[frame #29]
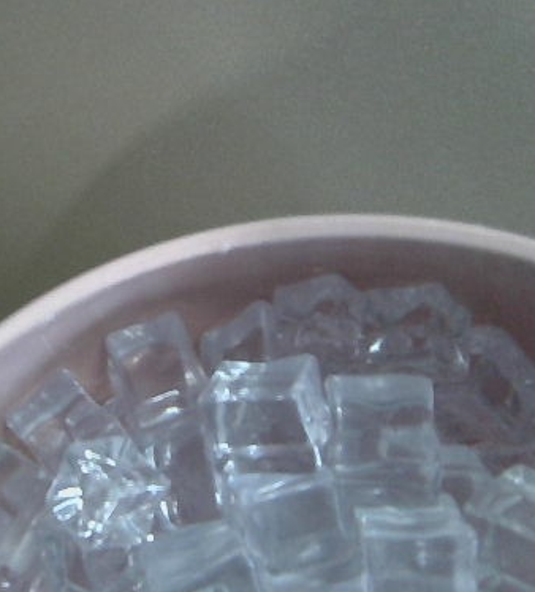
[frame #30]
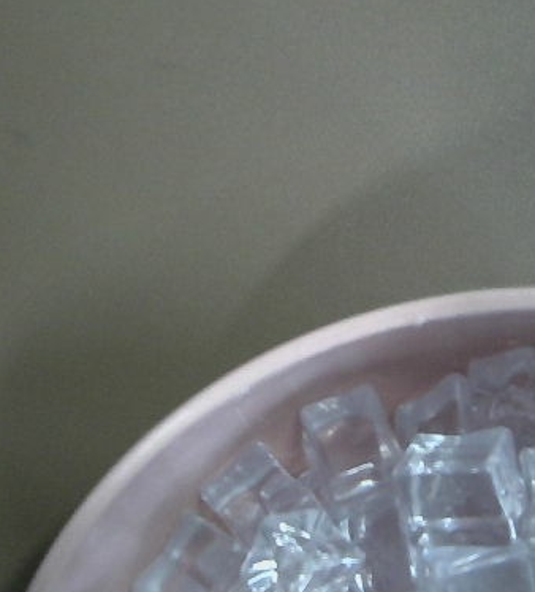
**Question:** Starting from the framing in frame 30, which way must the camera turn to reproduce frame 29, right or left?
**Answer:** right

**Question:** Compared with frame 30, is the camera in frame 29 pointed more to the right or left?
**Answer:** right

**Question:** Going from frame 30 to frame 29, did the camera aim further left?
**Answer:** no

